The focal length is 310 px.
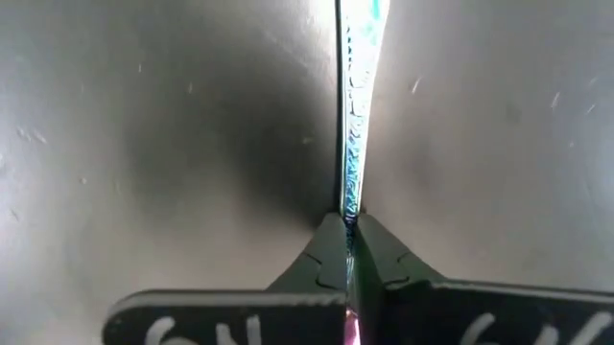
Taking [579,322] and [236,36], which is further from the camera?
[236,36]

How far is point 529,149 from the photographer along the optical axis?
0.342 feet

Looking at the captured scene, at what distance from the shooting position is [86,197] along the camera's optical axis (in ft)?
0.31

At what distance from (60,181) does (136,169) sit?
0.02m

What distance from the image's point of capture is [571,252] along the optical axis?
0.385ft

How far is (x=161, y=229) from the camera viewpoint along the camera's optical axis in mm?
98

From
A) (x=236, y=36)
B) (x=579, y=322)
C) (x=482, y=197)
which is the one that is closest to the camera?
(x=579, y=322)

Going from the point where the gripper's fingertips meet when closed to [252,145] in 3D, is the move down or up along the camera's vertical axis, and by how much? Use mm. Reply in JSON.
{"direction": "up", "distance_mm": 27}

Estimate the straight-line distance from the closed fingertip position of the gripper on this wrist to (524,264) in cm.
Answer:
7.2

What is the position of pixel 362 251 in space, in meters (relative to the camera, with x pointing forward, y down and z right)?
(0.083, 0.021, 0.013)

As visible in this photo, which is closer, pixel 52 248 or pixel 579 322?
pixel 579 322

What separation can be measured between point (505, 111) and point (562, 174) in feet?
0.11

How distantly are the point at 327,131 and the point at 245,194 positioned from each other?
32mm

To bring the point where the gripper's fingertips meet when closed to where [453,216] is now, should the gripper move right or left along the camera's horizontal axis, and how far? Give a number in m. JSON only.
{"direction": "right", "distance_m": 0.039}

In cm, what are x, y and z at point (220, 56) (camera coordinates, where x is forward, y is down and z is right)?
(8.7, -3.3, -2.6)

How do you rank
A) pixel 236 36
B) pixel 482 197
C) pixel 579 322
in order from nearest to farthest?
pixel 579 322 → pixel 236 36 → pixel 482 197

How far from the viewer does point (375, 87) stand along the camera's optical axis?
0.306 ft

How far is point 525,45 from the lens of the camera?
0.10 meters

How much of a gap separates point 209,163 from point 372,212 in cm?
5.5

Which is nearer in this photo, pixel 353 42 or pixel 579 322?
pixel 579 322

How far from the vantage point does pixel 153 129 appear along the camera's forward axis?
90mm

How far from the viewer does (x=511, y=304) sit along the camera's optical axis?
35mm

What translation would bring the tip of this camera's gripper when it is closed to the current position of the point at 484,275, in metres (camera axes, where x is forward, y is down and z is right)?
(0.007, 0.020, 0.055)

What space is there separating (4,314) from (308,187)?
107 mm

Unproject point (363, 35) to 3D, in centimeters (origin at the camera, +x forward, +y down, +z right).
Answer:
(8.8, -3.9, 1.5)

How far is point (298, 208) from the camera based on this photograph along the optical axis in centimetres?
10.1

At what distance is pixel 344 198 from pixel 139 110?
0.218ft
